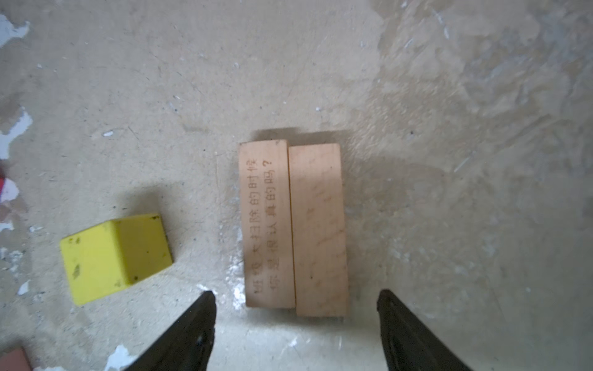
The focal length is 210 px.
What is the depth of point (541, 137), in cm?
10.1
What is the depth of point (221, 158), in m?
0.118
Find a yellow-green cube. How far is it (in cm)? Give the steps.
Location: (118, 251)
Endpoints: (103, 223), (127, 287)
Size in the image = sqrt((127 - 103)^2 + (287 - 223)^2) = 68 px
Real size: about 2.9 cm
Distance from the camera = focal length * real size / size in the image = 210 * 2.9 / 68 = 9.0 cm
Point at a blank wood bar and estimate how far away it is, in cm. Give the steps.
Location: (316, 161)
Endpoints: (293, 232), (344, 229)
Size in the image = sqrt((344 - 293)^2 + (232 - 229)^2) = 51 px
Real size: about 2.4 cm
Distance from the camera = focal length * real size / size in the image = 210 * 2.4 / 51 = 9.9 cm
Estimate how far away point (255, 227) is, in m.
0.101
